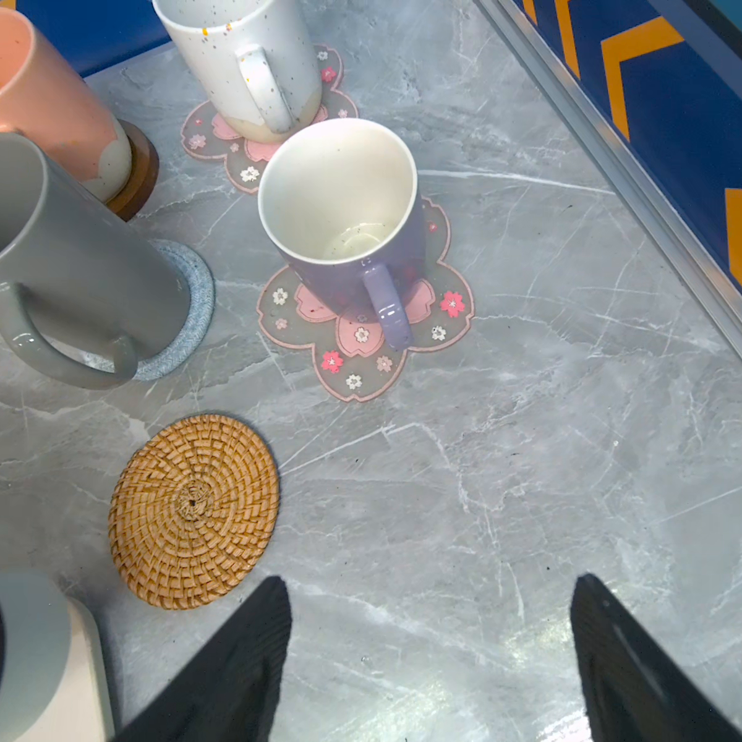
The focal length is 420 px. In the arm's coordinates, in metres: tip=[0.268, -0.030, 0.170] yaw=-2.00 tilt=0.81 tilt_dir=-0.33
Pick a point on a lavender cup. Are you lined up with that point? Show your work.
Lavender cup: pixel (338, 189)
Going straight down, the gripper lands at: (452, 546)
Offset right in the picture ≈ -0.066 m
Offset up in the picture ≈ 0.203 m
Picture right, in the arm's axes = (cos(yaw), sin(yaw)) = (cos(-2.00), sin(-2.00)) = (-0.416, -0.909)
Picture up, in the arm's axes = (-sin(yaw), cos(yaw)) = (0.909, -0.416)
Move = offset right × picture right + offset up × picture up = -0.066 × (-0.416, -0.909) + 0.203 × (0.909, -0.416) = (0.212, -0.024) m
Goal = tip + move = (0.268, -0.030) + (0.212, -0.024) = (0.480, -0.054) m
Length of the move = √(0.212² + (-0.024)²) = 0.213 m
Lined up (within 0.02 m)? 0.213 ≥ 0.02, so no
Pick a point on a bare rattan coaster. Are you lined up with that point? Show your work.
Bare rattan coaster: pixel (193, 508)
Going straight down, the gripper lands at: (452, 546)
Offset right in the picture ≈ -0.160 m
Offset up in the picture ≈ 0.020 m
Picture right, in the arm's axes = (cos(yaw), sin(yaw)) = (cos(-2.00), sin(-2.00)) = (-0.416, -0.909)
Picture up, in the arm's axes = (-sin(yaw), cos(yaw)) = (0.909, -0.416)
Move = offset right × picture right + offset up × picture up = -0.160 × (-0.416, -0.909) + 0.020 × (0.909, -0.416) = (0.085, 0.137) m
Goal = tip + move = (0.268, -0.030) + (0.085, 0.137) = (0.353, 0.107) m
Length of the move = √(0.085² + 0.137²) = 0.161 m
Lined up (within 0.02 m)? 0.161 ≥ 0.02, so no
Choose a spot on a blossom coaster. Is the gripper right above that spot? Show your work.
Blossom coaster: pixel (358, 366)
Going straight down, the gripper lands at: (452, 546)
Offset right in the picture ≈ -0.061 m
Offset up in the picture ≈ 0.106 m
Picture right, in the arm's axes = (cos(yaw), sin(yaw)) = (cos(-2.00), sin(-2.00)) = (-0.416, -0.909)
Picture up, in the arm's axes = (-sin(yaw), cos(yaw)) = (0.909, -0.416)
Move = offset right × picture right + offset up × picture up = -0.061 × (-0.416, -0.909) + 0.106 × (0.909, -0.416) = (0.122, 0.011) m
Goal = tip + move = (0.268, -0.030) + (0.122, 0.011) = (0.390, -0.019) m
Length of the move = √(0.122² + 0.011²) = 0.122 m
Lined up (within 0.02 m)? 0.122 ≥ 0.02, so no
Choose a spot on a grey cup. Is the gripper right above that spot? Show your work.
Grey cup: pixel (70, 287)
Going straight down, the gripper lands at: (452, 546)
Offset right in the picture ≈ -0.192 m
Offset up in the picture ≈ 0.122 m
Picture right, in the arm's axes = (cos(yaw), sin(yaw)) = (cos(-2.00), sin(-2.00)) = (-0.416, -0.909)
Picture up, in the arm's axes = (-sin(yaw), cos(yaw)) = (0.909, -0.416)
Move = offset right × picture right + offset up × picture up = -0.192 × (-0.416, -0.909) + 0.122 × (0.909, -0.416) = (0.191, 0.124) m
Goal = tip + move = (0.268, -0.030) + (0.191, 0.124) = (0.459, 0.094) m
Length of the move = √(0.191² + 0.124²) = 0.228 m
Lined up (within 0.02 m)? 0.228 ≥ 0.02, so no
